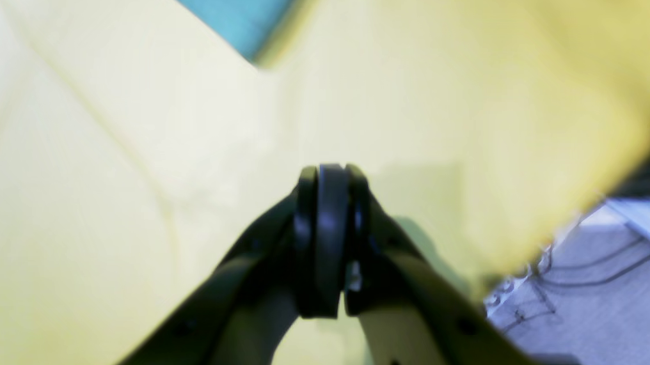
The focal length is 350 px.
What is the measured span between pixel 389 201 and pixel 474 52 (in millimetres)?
84

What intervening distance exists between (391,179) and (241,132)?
0.10m

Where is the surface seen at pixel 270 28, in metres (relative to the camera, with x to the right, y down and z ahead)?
(-0.031, -0.088, 0.204)

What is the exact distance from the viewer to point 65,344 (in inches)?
10.04

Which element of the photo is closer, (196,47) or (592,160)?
(592,160)

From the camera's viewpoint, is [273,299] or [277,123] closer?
[273,299]

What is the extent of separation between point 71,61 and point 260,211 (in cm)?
18.9

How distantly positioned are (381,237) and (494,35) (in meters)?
0.14

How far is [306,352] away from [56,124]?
0.24m

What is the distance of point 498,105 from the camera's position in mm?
168

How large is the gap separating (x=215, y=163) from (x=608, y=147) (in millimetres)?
203

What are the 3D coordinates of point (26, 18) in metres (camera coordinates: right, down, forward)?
(-0.232, -0.128, 0.274)

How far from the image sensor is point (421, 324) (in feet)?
0.21

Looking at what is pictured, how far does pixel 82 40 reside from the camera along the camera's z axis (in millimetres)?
256

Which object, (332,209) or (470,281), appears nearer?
(332,209)

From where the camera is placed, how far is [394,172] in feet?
0.60

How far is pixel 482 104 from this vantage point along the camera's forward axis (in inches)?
6.71

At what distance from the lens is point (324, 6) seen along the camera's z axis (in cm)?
19.9

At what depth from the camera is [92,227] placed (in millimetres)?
250

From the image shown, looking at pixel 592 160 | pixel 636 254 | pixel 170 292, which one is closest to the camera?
pixel 592 160

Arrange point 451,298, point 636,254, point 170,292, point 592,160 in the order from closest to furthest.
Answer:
point 451,298
point 592,160
point 170,292
point 636,254

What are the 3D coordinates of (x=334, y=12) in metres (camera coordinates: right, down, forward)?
(0.005, -0.094, 0.197)

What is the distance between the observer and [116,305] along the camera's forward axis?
241mm
